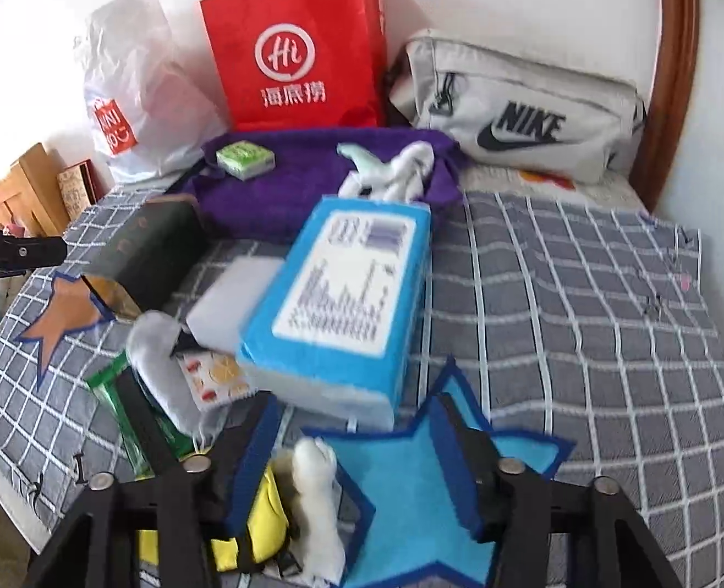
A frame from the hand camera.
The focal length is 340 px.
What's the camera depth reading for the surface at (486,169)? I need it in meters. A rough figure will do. 0.41 m
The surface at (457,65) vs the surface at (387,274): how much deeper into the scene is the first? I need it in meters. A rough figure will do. 0.14 m
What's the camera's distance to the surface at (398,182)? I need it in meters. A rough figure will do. 0.33 m
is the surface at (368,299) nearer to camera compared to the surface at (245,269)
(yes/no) yes
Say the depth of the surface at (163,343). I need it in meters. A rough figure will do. 0.24 m
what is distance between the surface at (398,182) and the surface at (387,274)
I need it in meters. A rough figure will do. 0.16 m
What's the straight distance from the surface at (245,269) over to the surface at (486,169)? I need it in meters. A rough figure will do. 0.33 m
